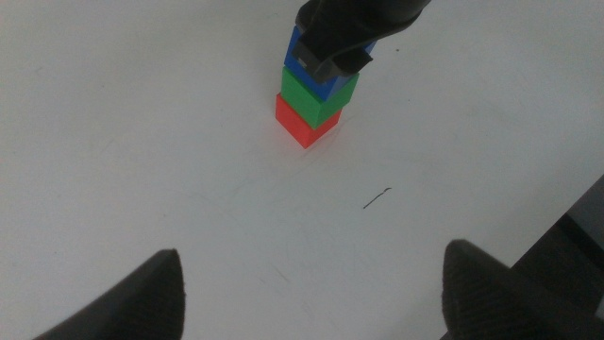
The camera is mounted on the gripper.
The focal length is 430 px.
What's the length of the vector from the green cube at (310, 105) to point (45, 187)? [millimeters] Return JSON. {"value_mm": 284}
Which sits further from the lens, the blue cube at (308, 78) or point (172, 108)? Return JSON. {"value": "point (172, 108)"}
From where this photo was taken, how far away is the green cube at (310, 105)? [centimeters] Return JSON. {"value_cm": 36.8}
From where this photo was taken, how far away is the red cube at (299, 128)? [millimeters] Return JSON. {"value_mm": 425}
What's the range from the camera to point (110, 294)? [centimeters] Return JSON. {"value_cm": 9.2}
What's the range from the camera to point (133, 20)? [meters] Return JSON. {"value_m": 0.523}
